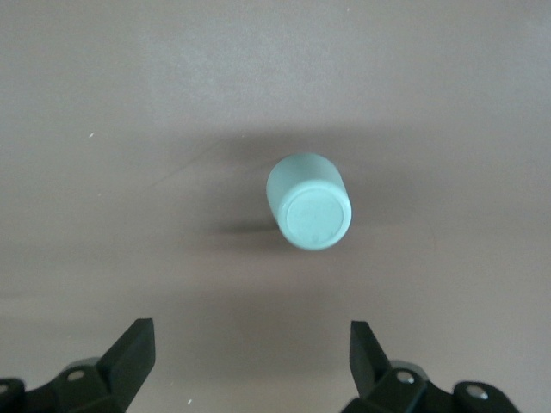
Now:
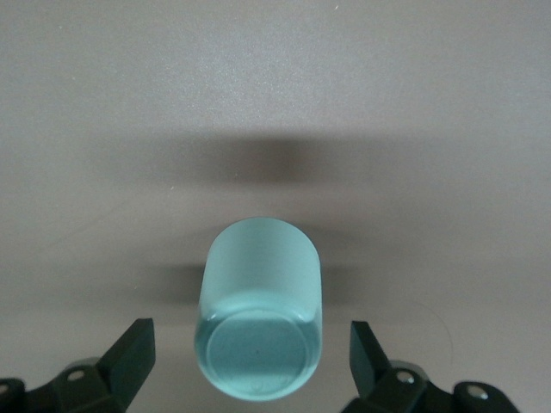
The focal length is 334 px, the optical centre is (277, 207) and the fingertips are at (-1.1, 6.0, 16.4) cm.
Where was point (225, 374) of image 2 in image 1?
[297, 231]
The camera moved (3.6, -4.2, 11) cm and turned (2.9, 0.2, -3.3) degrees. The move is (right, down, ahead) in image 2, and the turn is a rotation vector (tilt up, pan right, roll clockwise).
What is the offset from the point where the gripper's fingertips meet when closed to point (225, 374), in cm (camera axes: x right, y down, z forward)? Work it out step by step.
Match in image 1: (297, 231)
Lens distortion: small
Corrected for the turn = (297, 231) rotated by (-2.9, -0.2, 3.3) degrees = (294, 249)
Shift in y = 249 - 374 = -125 px
Pixels from centre = 249 - 207 = 42 px
Depth = (focal length * move down - pixels from centre * move ahead) / shift = (334 * (-4.2) - 42 * 11) / (-125) = (-1402.8 - 462) / (-125) = -1864.8 / (-125) = 14.9 cm
Right of the camera = (x - centre x) * depth / focal length = (225 - 277) * 14.9 / 334 = -2.3 cm
Down from the camera = (y - centre y) * depth / focal length = (374 - 207) * 14.9 / 334 = 7.5 cm
From the fingertips = (right, down, depth) - fingertips = (-2.3, 7.5, 14.9) - (-1.1, 6.0, 16.4) = (-1.2, 1.5, -1.5) cm
Between the fingers? maybe
